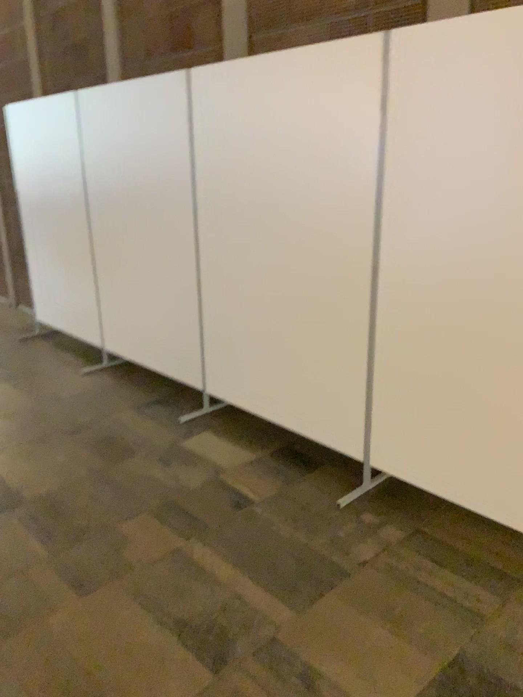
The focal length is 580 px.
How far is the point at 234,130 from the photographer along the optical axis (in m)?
2.85

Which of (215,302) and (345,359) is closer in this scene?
(345,359)

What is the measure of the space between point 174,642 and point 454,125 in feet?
6.53

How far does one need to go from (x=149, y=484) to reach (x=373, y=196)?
1686mm

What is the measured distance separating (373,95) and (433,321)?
901 millimetres

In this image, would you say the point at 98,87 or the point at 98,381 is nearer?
the point at 98,87

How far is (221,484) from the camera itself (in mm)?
2820

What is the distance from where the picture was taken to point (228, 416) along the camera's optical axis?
3.52m

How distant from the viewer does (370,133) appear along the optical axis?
7.50ft

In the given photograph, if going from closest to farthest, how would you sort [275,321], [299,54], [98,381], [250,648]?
1. [250,648]
2. [299,54]
3. [275,321]
4. [98,381]

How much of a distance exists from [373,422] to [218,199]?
1407 mm

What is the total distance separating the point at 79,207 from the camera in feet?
13.7

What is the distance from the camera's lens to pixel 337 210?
2.49 m

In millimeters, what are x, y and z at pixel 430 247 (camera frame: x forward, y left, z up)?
(2205, -635, 374)

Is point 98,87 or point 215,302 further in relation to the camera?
point 98,87

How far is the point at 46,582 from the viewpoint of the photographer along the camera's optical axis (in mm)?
2189

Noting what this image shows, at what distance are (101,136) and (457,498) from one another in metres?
3.02

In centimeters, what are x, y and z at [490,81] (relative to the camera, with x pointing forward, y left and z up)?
(191, -75, 87)

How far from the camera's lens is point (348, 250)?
98.3 inches

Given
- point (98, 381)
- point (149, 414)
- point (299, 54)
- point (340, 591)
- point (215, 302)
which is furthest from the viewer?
point (98, 381)

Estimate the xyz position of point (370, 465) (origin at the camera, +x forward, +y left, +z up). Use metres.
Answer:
(2.69, -0.50, -0.55)

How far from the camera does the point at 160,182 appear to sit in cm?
337

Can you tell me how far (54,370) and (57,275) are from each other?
32.5 inches
